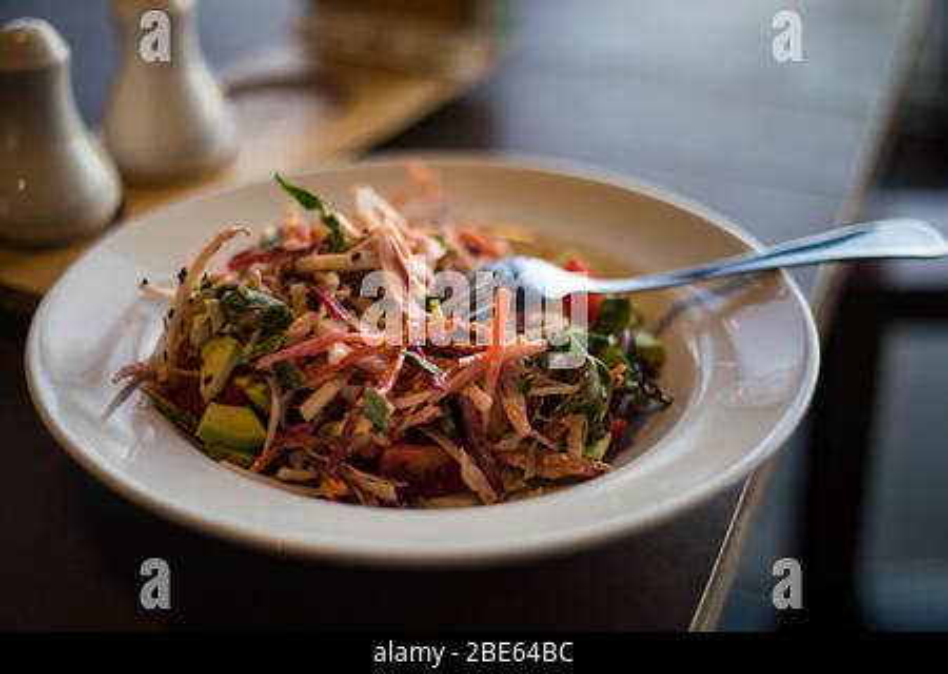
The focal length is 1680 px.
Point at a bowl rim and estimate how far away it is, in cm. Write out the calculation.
Position in the image: (443, 554)
Edge pixels: (51, 428), (816, 359)
Size in the image = sqrt((816 - 51)^2 + (428 - 359)^2) = 768 px
Actual size ≈ 23.2 cm
Distance = focal length * actual size / size in the image = 1680 * 23.2 / 768 = 50.8 cm
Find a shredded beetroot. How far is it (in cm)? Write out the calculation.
Position in the image: (481, 445)
Edge pixels: (462, 397), (502, 500)
Size in the image = sqrt((502 - 462)^2 + (500 - 397)^2) = 110 px
Actual size ≈ 3.8 cm
Distance = focal length * actual size / size in the image = 1680 * 3.8 / 110 = 58.0 cm
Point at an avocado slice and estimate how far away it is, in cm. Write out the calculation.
Position in the image: (230, 428)
Edge pixels: (201, 420), (266, 434)
Size in the image = sqrt((266 - 201)^2 + (434 - 420)^2) = 66 px
Actual size ≈ 2.3 cm
Distance = focal length * actual size / size in the image = 1680 * 2.3 / 66 = 58.5 cm
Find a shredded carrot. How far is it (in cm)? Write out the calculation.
Position in the image: (498, 340)
Edge pixels: (489, 394), (502, 287)
Size in the image = sqrt((502 - 489)^2 + (394 - 287)^2) = 108 px
Actual size ≈ 3.8 cm
Distance = focal length * actual size / size in the image = 1680 * 3.8 / 108 = 59.1 cm
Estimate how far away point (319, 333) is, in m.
0.59
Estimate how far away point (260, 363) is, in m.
0.58
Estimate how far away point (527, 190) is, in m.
0.73
